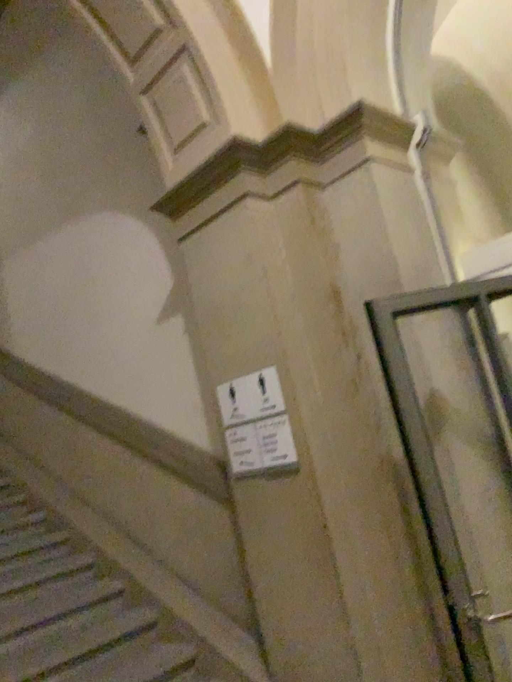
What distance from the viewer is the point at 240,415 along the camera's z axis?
2.67m

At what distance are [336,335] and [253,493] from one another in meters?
0.84

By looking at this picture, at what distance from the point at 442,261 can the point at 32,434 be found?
3785mm

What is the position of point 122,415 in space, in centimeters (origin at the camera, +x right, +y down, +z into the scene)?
(-88, 55, 378)

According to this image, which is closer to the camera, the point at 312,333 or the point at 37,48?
the point at 312,333

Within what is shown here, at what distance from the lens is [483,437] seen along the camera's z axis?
237 cm

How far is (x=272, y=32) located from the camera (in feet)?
8.54

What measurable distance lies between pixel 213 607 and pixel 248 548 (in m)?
0.58

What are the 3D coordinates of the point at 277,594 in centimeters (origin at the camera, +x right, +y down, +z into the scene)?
(10, 117, 256)

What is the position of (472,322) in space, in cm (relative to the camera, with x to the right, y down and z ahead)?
(97, -5, 254)

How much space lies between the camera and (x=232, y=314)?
268 cm

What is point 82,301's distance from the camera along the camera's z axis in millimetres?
4434

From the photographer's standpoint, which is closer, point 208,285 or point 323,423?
point 323,423

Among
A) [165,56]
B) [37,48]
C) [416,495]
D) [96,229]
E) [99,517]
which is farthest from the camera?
[37,48]

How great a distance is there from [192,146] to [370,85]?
0.91 metres

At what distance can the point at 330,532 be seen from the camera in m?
2.36

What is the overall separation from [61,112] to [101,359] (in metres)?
2.02

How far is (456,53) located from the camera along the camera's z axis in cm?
457

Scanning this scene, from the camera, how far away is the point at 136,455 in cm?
371

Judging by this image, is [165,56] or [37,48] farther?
[37,48]

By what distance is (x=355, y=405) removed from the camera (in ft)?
7.89

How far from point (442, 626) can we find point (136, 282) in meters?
2.70

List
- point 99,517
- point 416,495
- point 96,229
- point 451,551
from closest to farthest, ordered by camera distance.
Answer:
point 451,551
point 416,495
point 99,517
point 96,229
